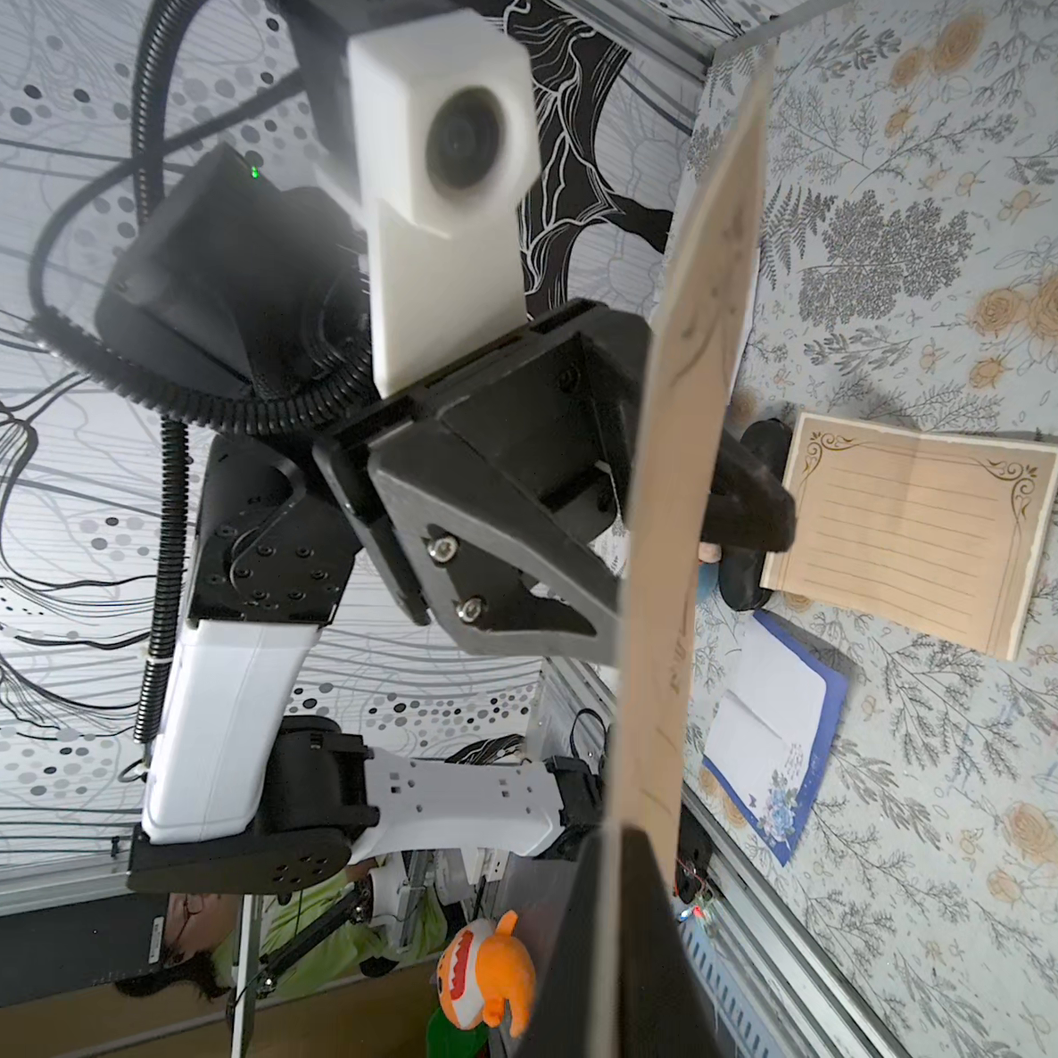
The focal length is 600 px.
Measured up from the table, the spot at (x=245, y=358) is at 42.1cm.
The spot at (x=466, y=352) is 36.5cm above the table.
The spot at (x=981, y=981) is 0.0cm above the table.
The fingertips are 36.1cm off the table.
